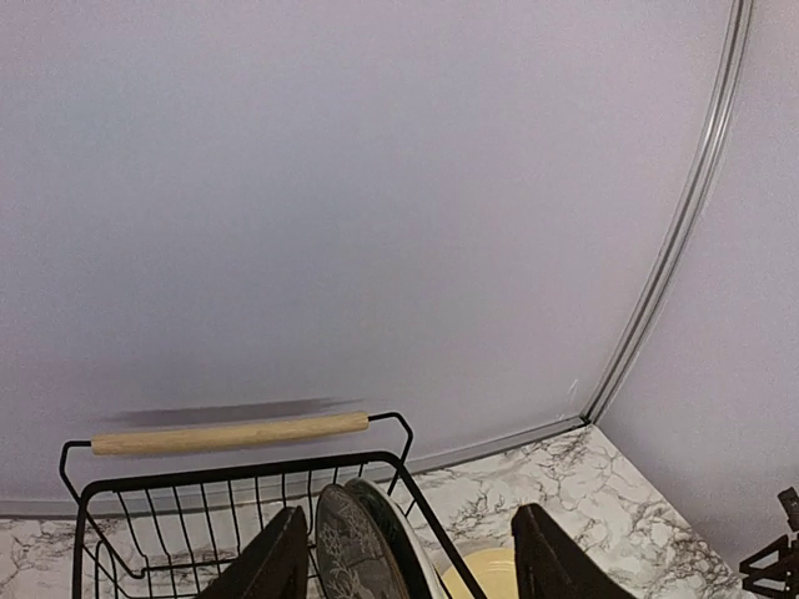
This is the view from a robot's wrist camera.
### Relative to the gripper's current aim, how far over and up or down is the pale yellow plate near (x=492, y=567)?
Right 10.2 cm, down 38.2 cm

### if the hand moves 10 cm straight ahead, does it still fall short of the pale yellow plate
Yes

